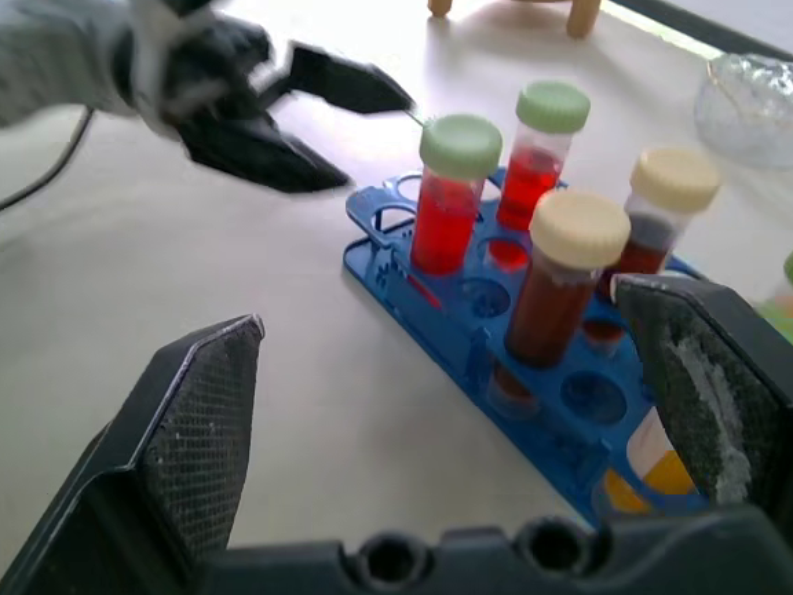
The horizontal direction the cream cap near (678, 179) must move in the image to reach the green cap near (548, 106) is left.
Looking at the image, the blue rack near (570, 455) is positioned relative to the cream cap near (678, 179) in this vertical direction: down.
The green cap near (548, 106) is offset from the blue rack near (570, 455), in the camera's directions, by 0.3 cm left, 15.3 cm up and 2.0 cm forward.
